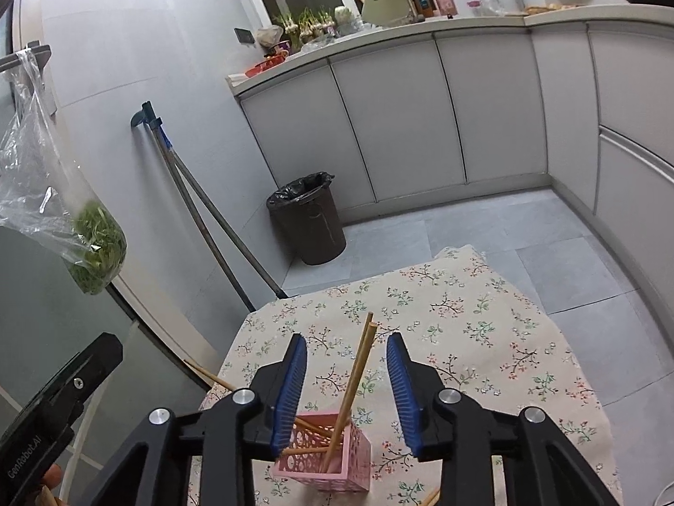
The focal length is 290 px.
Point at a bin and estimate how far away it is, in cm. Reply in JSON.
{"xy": [304, 211], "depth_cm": 102.0}
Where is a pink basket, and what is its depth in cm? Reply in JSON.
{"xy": [348, 474], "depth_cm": 22.3}
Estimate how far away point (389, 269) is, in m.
1.02
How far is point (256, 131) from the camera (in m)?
1.08
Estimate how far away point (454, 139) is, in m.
1.01
